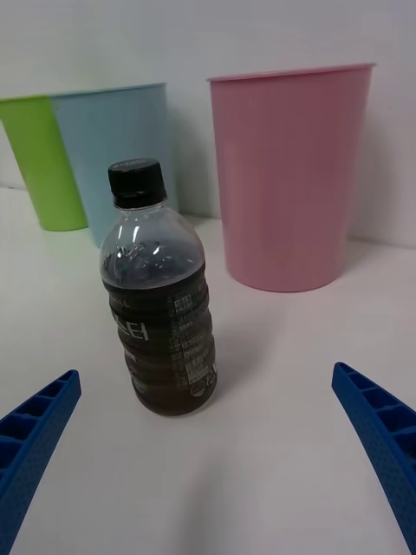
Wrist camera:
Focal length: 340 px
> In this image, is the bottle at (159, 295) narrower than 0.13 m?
Yes
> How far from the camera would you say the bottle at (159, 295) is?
Approx. 7.9 in
